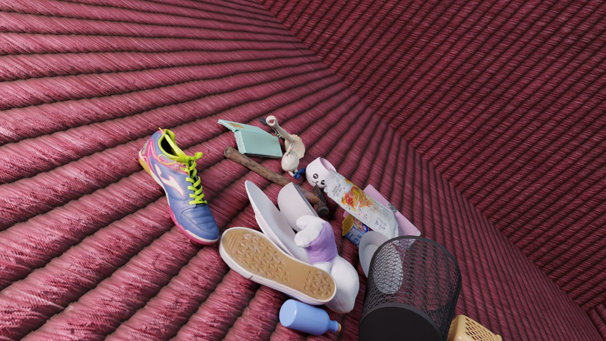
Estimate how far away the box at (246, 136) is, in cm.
122.2
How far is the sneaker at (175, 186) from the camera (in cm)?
79.5
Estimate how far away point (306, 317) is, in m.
0.78
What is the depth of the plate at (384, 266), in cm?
117.3
